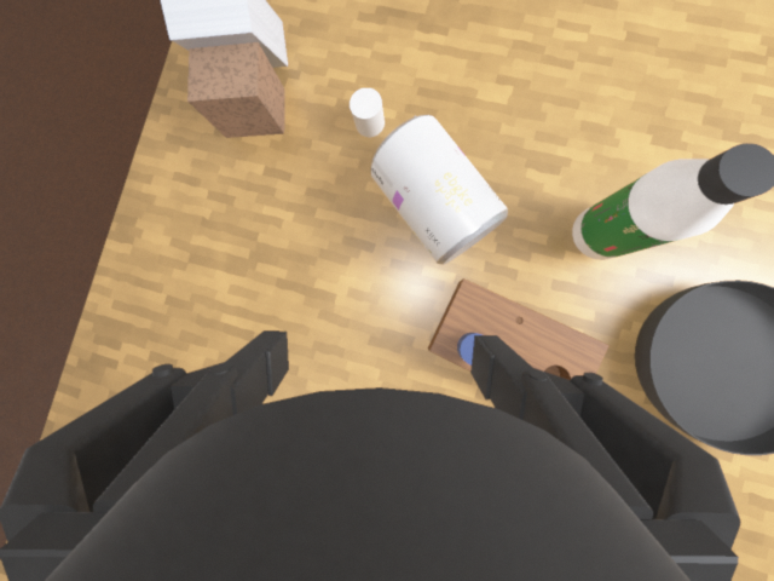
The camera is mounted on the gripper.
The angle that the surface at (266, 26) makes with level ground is 90 deg.
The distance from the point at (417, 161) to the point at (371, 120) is 3.6 in.
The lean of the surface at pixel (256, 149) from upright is 90 deg.
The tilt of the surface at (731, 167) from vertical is 90 deg.
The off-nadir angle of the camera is 6 deg.
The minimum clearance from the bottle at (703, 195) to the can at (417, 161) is 2.9 in.
